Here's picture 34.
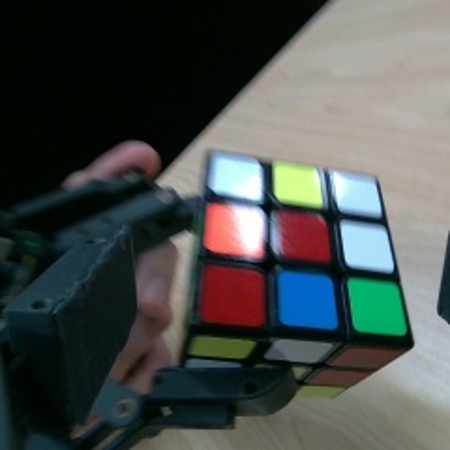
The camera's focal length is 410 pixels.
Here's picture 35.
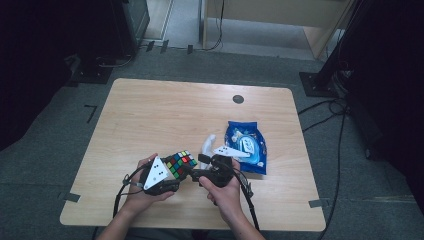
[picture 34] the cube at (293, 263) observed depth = 12 centimetres
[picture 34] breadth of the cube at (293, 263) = 6 centimetres
